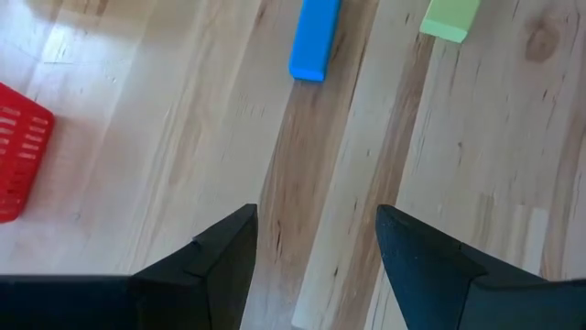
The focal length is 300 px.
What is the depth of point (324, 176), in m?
0.204
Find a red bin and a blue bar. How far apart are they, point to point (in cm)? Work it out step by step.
Red bin: at (27, 120), depth ≈ 21.7 cm
Blue bar: at (318, 17), depth ≈ 20.5 cm
Difference in the image plane ≈ 22.5 cm
Depth difference = 21.7 - 20.5 = 1.2 cm
Distance = sqrt(difference in the image plane^2 + depth difference^2) = sqrt(22.5^2 + 1.2^2) = 22.5 cm
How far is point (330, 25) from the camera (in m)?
0.203
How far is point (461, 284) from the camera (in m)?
0.063
